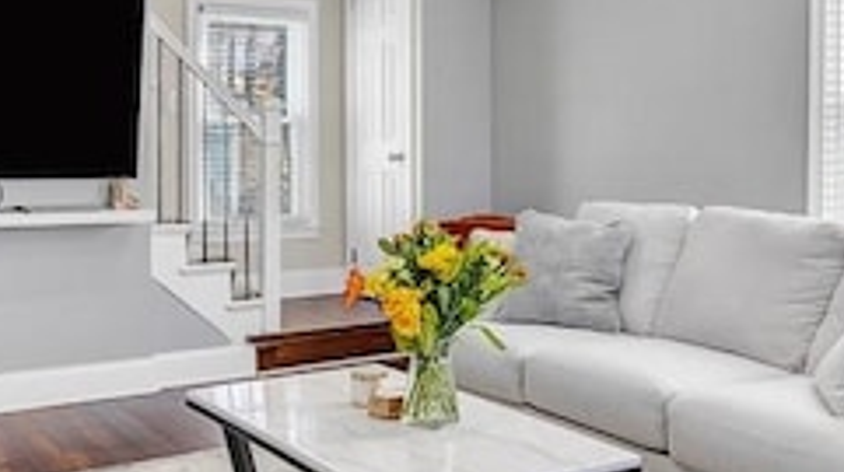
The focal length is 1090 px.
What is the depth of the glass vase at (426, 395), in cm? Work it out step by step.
Edge pixels: (436, 352), (436, 429)
Actual size ≈ 20.9 cm
Apparent size = 429 − 352 = 77 px
Distance = focal length × actual size / apparent size = 1090 × 20.9 / 77 = 295.9 cm
